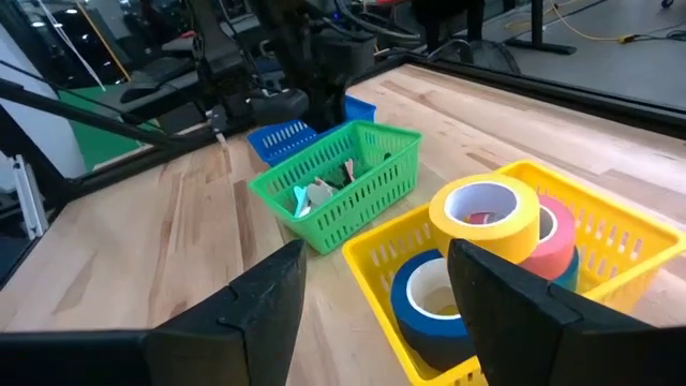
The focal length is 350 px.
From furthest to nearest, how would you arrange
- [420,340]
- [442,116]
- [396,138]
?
[442,116], [396,138], [420,340]

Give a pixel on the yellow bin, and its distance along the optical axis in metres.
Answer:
(621,247), 0.199 metres

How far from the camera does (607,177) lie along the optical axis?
0.298 meters

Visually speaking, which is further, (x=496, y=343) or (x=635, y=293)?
(x=635, y=293)

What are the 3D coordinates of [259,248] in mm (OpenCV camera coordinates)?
(-93, 56, 360)

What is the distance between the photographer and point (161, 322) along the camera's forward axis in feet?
1.022

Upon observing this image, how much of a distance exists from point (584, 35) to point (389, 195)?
351.0cm

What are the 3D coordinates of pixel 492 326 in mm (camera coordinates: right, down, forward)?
(33, 31, 80)

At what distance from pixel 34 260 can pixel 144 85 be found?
701 millimetres

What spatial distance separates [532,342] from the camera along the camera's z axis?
66 millimetres

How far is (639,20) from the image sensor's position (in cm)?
283.4

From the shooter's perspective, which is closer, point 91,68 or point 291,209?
point 291,209

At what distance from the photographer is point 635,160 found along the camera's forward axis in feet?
1.000

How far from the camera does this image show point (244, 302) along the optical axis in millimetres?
67

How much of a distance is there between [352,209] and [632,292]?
0.644 ft

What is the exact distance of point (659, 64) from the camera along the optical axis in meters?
2.173

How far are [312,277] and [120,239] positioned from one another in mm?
320

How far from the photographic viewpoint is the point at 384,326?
0.177 m
